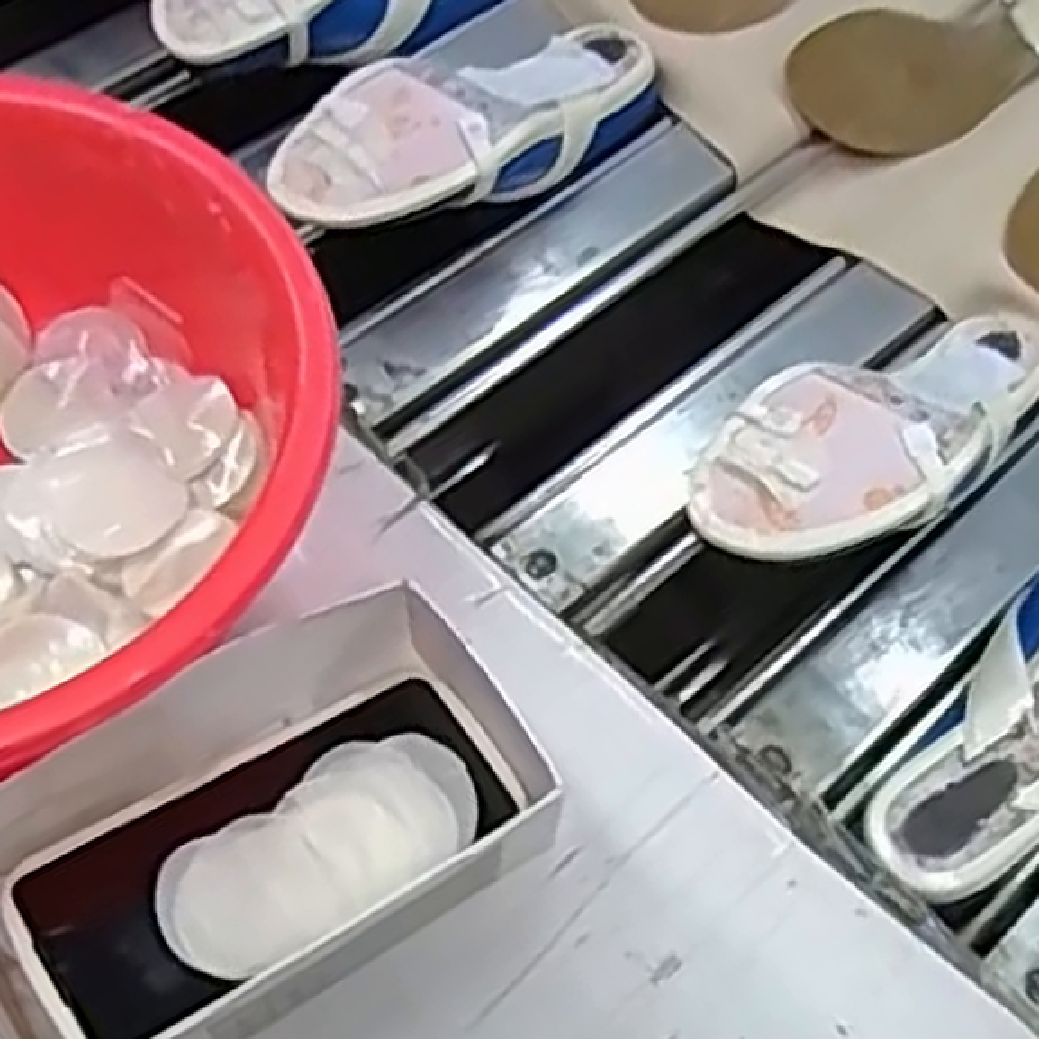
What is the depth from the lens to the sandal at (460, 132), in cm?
68.6
